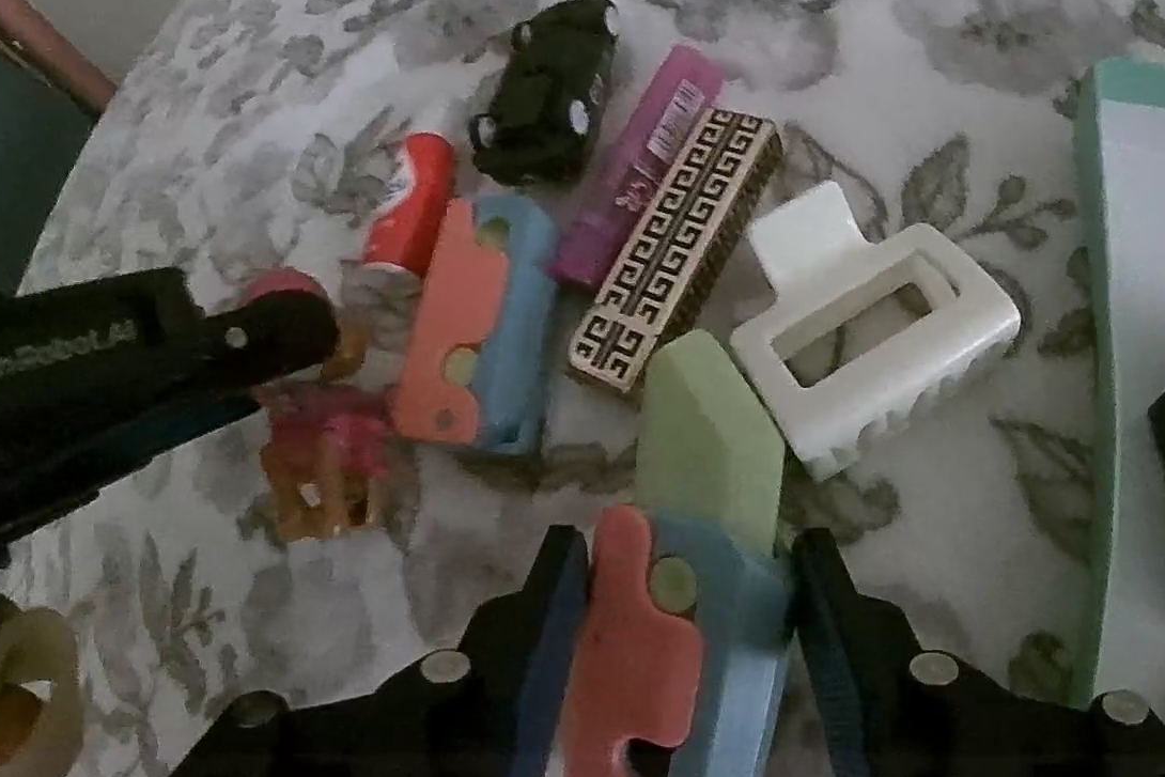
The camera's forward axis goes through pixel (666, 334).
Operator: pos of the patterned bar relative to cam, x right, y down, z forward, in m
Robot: (0.001, -0.031, 0.154)
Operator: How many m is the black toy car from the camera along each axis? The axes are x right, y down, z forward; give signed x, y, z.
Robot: (-0.038, -0.067, 0.167)
